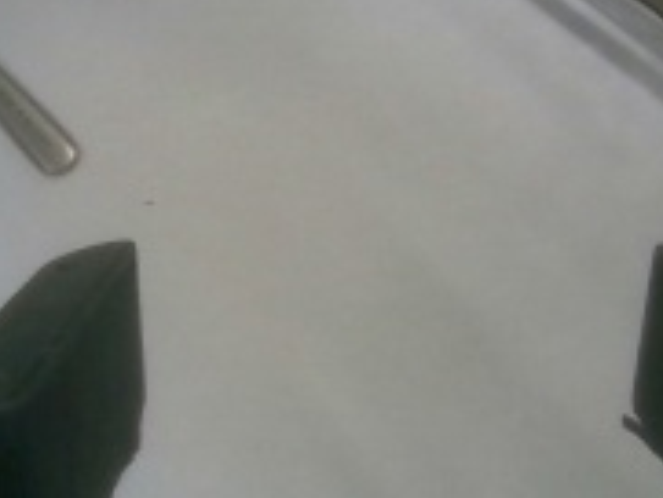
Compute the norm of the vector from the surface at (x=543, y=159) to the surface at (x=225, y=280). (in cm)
9.7
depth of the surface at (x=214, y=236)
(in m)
0.225
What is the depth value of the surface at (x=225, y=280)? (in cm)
21.8
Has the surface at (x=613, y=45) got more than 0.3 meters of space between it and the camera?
No
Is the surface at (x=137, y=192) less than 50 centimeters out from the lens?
Yes
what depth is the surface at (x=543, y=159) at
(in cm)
22.8
